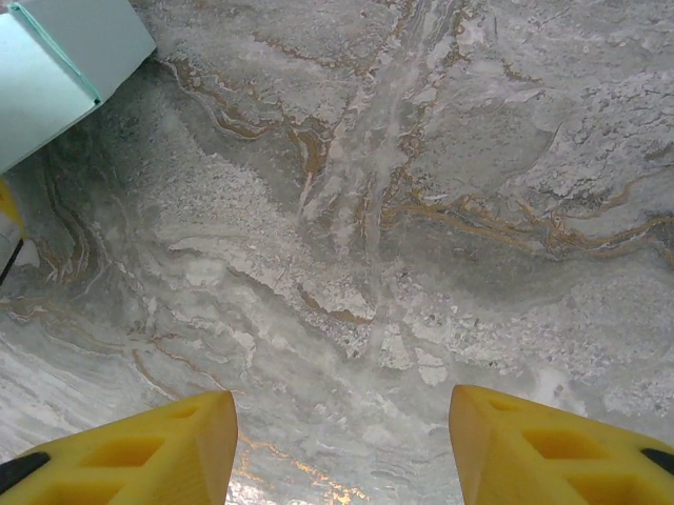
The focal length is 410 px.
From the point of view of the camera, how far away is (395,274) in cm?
18.8

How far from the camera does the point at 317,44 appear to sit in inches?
8.53

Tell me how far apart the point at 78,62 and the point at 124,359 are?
15.1cm

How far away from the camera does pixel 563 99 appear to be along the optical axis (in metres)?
0.18

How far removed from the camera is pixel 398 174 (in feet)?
0.64

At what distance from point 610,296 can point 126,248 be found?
0.798ft

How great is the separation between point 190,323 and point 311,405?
78 millimetres

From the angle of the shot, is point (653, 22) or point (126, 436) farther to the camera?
point (653, 22)

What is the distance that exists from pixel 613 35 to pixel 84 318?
304mm

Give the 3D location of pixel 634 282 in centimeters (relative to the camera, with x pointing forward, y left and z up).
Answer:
(16.0, -11.6, -1.2)

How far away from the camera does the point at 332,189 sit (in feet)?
0.67

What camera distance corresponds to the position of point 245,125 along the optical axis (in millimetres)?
223

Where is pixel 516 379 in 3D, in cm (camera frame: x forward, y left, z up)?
(16.8, -7.3, -5.2)

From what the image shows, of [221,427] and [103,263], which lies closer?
[221,427]

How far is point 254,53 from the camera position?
0.23 m

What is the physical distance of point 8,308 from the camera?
0.849ft

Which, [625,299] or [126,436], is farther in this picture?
[625,299]

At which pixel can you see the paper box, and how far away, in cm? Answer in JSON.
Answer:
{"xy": [53, 74], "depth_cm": 16.3}
